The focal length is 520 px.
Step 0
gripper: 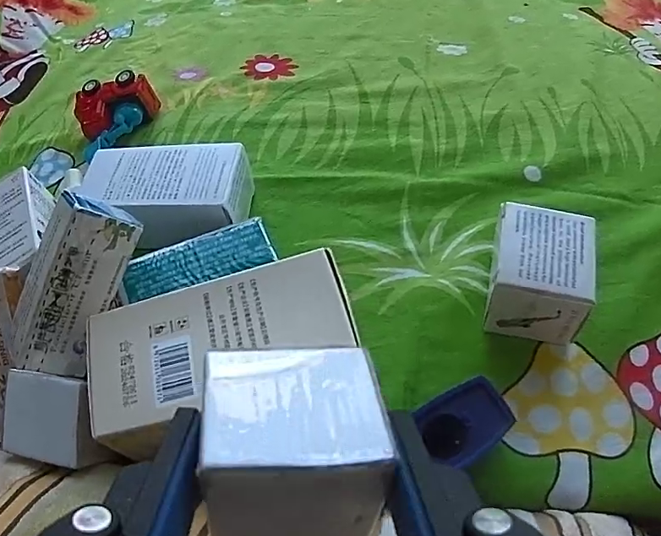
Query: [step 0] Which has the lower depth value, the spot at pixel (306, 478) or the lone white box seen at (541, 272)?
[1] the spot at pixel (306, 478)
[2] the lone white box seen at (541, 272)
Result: 1
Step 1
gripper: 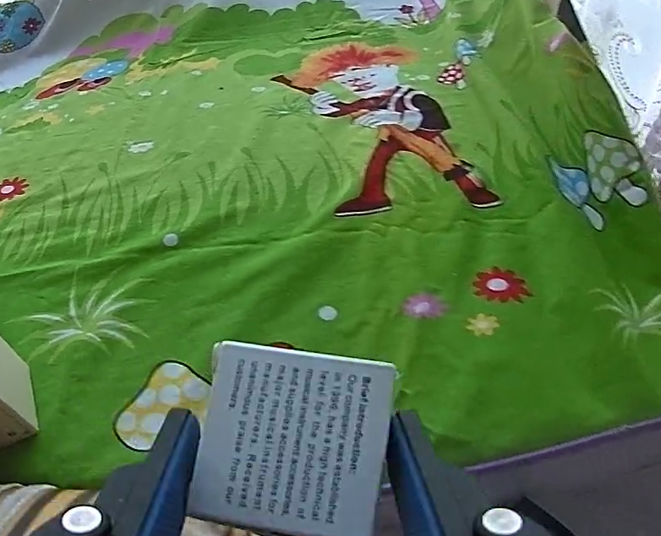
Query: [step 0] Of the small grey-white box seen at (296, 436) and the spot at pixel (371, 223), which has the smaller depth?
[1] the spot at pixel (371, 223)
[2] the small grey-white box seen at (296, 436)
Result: 2
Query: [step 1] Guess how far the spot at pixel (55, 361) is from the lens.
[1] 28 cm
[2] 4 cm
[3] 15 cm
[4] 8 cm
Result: 1
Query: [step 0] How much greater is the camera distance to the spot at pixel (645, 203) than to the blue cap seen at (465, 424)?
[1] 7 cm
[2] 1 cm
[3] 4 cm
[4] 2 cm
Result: 1
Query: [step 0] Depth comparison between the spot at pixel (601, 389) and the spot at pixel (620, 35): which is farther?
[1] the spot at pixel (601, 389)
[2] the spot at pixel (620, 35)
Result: 2
